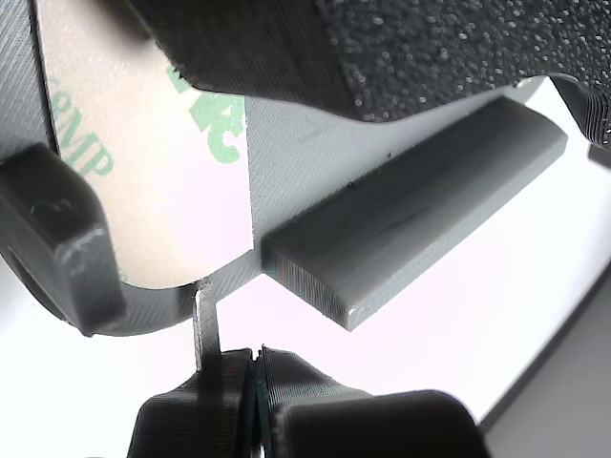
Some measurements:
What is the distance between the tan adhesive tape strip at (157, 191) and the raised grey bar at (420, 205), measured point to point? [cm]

5.7

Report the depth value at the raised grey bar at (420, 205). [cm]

12.9

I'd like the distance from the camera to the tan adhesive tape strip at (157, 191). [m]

0.091

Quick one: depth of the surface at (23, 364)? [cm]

10.3

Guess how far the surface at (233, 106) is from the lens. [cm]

9.4

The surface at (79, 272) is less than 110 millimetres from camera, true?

yes

